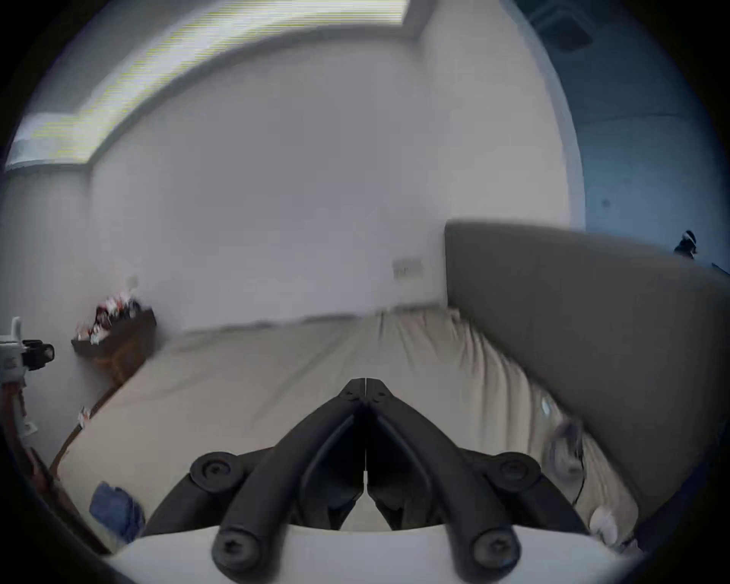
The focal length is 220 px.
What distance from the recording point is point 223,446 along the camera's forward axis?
1.511ft

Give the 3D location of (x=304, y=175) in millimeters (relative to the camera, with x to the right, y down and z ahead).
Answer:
(-339, -656, 1073)

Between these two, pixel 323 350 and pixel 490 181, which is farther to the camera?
pixel 490 181

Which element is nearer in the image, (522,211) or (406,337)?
(406,337)

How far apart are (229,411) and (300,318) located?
0.76m

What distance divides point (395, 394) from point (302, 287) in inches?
33.14

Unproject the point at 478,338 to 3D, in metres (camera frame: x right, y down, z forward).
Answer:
(0.538, 0.219, 0.919)

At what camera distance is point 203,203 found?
40.78 inches

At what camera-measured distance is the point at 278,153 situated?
3.318ft

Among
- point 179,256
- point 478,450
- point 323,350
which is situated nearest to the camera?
point 478,450

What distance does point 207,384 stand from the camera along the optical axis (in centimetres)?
74.6

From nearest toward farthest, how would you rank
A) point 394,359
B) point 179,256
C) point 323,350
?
point 394,359 → point 323,350 → point 179,256

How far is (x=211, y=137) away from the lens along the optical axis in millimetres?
905

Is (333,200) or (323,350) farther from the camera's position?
(333,200)

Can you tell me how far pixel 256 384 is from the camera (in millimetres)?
767

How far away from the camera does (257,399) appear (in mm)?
682

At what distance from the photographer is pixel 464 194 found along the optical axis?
46.29 inches

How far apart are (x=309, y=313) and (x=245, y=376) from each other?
0.58 metres

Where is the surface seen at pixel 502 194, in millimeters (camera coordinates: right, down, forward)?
(915, -650, 1155)

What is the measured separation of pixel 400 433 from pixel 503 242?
2.669 feet

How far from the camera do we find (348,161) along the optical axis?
1.07 metres

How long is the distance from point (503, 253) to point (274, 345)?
1.15 m

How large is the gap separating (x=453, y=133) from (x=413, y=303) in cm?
113.2
